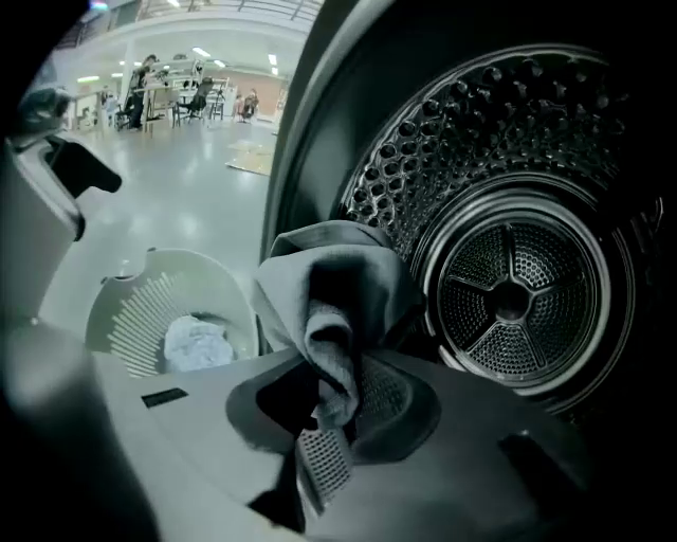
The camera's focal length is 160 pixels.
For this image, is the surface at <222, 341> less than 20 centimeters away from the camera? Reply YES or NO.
NO.
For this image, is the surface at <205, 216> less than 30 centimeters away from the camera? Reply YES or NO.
NO.
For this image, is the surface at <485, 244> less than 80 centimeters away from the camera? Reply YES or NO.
YES.
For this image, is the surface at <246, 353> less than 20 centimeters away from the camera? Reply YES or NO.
NO.
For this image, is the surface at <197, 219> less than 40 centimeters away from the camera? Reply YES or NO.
NO.
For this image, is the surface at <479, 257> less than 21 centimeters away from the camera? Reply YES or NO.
NO.
